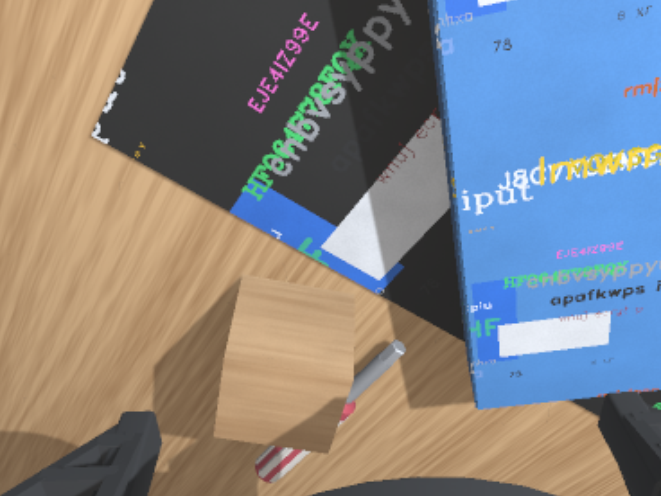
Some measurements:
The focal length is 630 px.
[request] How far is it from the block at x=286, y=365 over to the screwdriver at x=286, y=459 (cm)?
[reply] 11cm
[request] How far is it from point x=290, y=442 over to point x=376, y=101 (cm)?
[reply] 14cm
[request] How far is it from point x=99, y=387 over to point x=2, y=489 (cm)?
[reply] 13cm
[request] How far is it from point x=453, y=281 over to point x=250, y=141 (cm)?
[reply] 10cm
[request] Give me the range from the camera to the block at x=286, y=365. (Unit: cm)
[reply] 23cm
